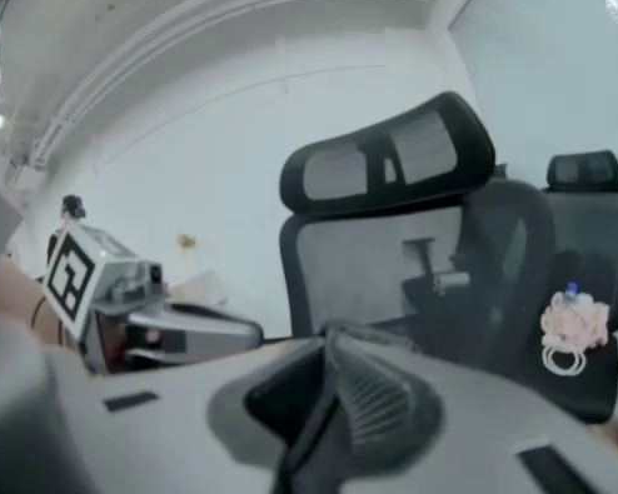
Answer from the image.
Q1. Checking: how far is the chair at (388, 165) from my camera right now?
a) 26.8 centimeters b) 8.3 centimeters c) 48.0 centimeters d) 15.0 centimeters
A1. a

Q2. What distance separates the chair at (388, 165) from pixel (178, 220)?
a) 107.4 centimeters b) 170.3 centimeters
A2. b

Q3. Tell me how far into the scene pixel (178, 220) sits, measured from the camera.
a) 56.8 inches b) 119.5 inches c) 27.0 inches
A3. a

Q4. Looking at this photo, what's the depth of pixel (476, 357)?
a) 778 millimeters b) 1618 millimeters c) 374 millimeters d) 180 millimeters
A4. d

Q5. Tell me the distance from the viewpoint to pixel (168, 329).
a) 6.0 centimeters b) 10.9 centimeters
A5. b

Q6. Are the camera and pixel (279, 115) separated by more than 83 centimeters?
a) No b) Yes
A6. b

